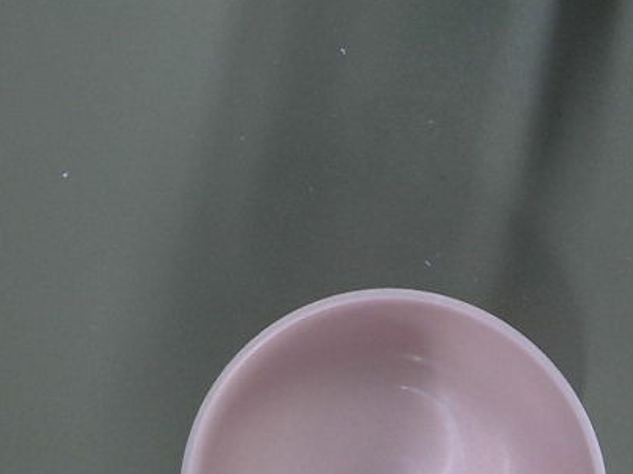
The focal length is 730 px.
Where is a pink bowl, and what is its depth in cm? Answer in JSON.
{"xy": [390, 455], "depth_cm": 28.1}
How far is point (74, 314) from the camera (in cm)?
29.5
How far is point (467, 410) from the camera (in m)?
0.279
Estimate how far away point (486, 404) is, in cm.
27.1
